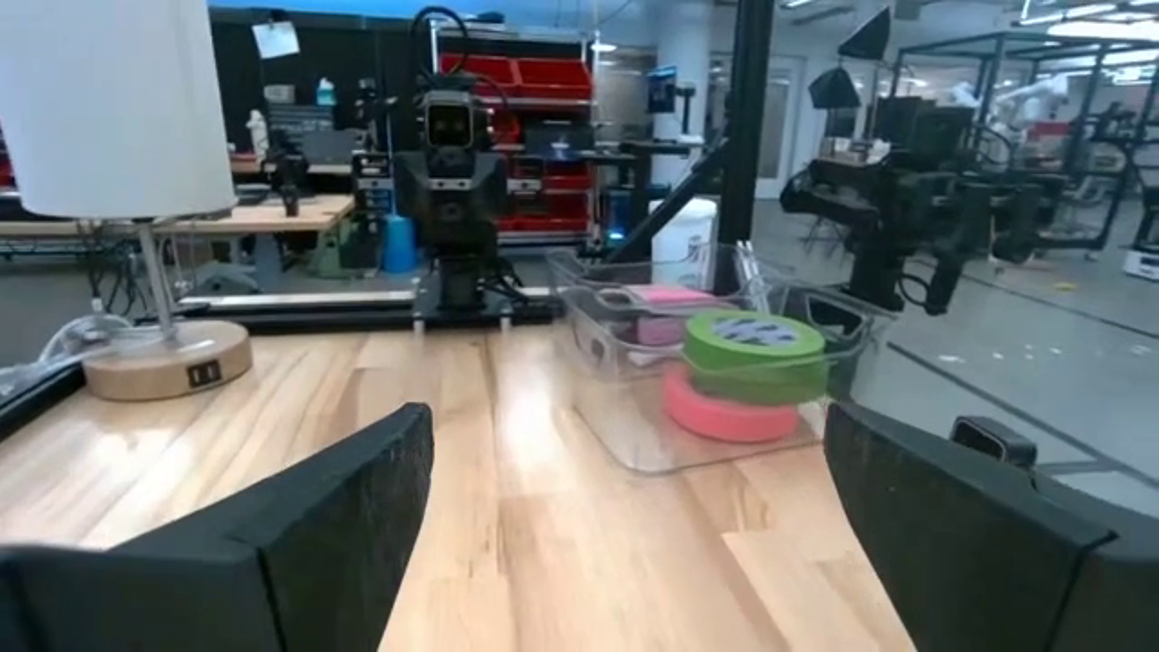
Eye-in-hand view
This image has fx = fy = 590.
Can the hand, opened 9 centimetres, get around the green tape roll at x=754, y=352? No.
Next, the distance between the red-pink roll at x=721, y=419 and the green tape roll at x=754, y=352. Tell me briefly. I get 6.3 centimetres.
